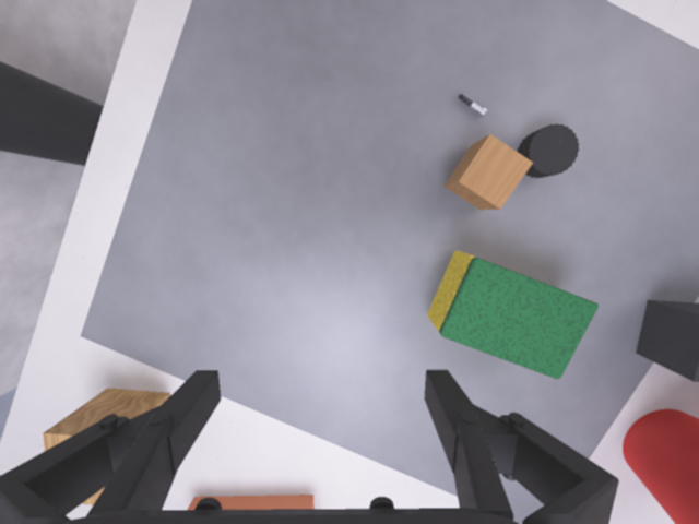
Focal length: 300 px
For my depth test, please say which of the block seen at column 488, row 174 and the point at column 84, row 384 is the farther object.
The point at column 84, row 384.
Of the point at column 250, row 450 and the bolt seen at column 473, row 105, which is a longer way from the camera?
The point at column 250, row 450.
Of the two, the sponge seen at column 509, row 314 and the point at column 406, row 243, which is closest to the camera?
The sponge seen at column 509, row 314.
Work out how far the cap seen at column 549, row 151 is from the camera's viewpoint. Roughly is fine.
Roughly 20 cm.
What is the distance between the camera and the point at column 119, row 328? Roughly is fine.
Roughly 24 cm.
